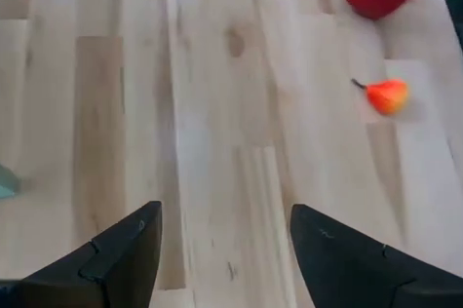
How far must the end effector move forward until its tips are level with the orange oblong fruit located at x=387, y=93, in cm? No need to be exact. 20 cm
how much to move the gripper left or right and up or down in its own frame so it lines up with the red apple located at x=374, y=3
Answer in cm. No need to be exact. right: 17 cm; up: 10 cm
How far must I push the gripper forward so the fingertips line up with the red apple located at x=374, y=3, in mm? 253 mm
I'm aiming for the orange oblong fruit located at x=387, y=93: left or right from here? right
